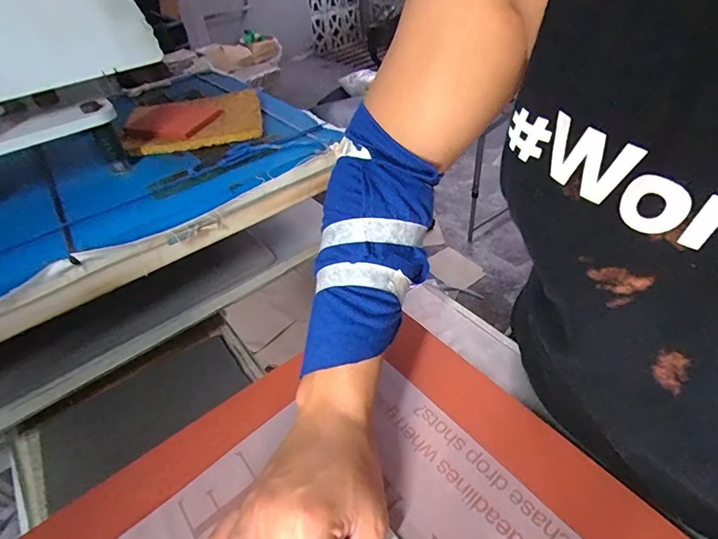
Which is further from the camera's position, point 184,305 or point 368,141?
point 184,305

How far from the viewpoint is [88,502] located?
1.024 feet

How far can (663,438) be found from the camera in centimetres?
23.0

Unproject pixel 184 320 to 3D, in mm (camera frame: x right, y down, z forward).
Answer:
(-202, 58, 480)

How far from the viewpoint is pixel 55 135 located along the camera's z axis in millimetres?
387

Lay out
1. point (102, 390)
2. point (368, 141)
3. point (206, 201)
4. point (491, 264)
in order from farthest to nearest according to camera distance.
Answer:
point (491, 264) > point (102, 390) > point (206, 201) > point (368, 141)

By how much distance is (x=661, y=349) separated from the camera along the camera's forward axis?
20.6 centimetres

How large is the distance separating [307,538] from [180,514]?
0.132 metres

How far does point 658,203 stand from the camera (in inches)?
6.43

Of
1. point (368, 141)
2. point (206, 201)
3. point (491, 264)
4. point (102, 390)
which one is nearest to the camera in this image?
point (368, 141)

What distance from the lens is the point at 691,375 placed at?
0.651 feet

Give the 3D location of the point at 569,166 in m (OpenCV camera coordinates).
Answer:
(0.097, -0.047, 0.190)

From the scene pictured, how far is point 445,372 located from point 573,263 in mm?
199

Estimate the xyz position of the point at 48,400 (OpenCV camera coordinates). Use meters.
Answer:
(-0.315, 0.133, 0.422)

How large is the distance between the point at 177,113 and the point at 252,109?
0.093 m

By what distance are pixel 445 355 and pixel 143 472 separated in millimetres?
274

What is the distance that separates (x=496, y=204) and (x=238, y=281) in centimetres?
174.7

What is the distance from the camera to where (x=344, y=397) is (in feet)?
0.931

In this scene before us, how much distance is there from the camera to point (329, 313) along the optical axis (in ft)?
1.003

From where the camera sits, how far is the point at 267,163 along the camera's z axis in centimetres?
44.4

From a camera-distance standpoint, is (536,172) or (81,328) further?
(81,328)

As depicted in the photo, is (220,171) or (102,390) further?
(102,390)

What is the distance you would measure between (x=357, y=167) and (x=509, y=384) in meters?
0.233
